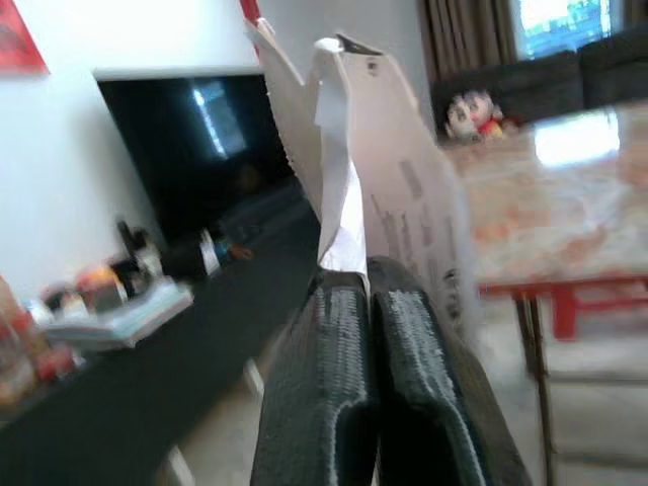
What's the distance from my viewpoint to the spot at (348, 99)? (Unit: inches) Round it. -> Depth: 4 inches.
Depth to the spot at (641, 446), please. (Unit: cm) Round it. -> It's roughly 76 centimetres from the lens.
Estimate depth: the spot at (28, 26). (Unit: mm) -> Close to 914 millimetres.
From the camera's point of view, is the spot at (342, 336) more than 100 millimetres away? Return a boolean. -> False
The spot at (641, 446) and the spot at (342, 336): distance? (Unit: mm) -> It's about 991 millimetres.
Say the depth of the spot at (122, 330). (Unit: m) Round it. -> About 0.74 metres from the camera.
